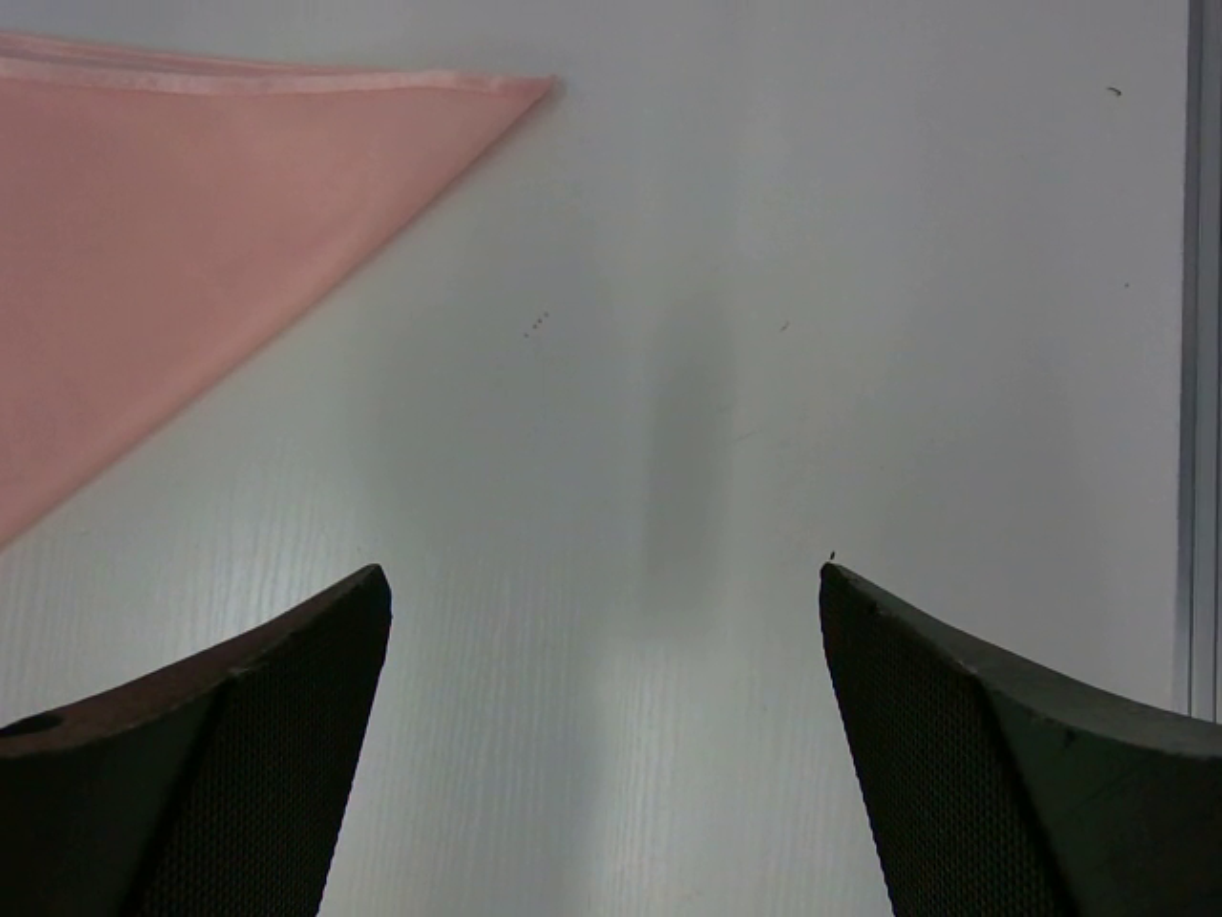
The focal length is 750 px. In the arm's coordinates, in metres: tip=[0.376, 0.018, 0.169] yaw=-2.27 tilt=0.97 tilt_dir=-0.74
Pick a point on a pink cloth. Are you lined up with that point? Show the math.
Pink cloth: pixel (188, 199)
Spot straight below the gripper: (576, 551)
Error right in the image ≈ -0.161 m
Error up in the image ≈ 0.147 m
Image right, in the arm's axes = (cos(yaw), sin(yaw)) = (cos(-2.27), sin(-2.27)) = (-0.644, -0.765)
Image up, in the arm's axes = (-sin(yaw), cos(yaw)) = (0.765, -0.644)
Move = error right · image right + error up · image up = -0.161 · (-0.644, -0.765) + 0.147 · (0.765, -0.644) = (0.216, 0.028) m
Goal = tip + move = (0.376, 0.018) + (0.216, 0.028) = (0.592, 0.046) m
Distance to move = √(0.216² + 0.028²) = 0.218 m
Lined up (within 0.02 m)? 0.218 ≥ 0.02, so no
